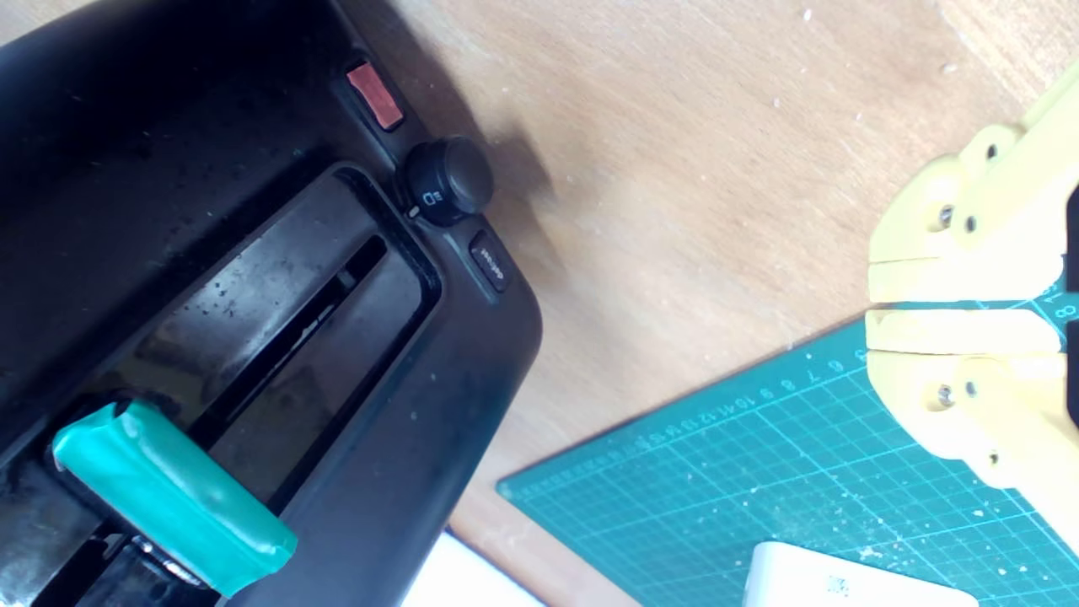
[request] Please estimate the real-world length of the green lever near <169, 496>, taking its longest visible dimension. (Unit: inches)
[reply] Lengthwise, the green lever near <169, 496> comes in at around 2.5 in.
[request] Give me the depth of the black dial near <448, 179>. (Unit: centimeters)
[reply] From the lens, the black dial near <448, 179> is about 25.8 cm away.
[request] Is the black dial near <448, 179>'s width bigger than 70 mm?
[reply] No.
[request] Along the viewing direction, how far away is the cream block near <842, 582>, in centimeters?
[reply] The cream block near <842, 582> has a depth from the camera of 40.3 cm.
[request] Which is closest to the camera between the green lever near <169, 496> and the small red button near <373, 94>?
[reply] Comparing the green lever near <169, 496> and the small red button near <373, 94>, the smaller distance from the camera belongs to the green lever.
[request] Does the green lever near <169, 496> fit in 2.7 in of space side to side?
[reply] Yes.
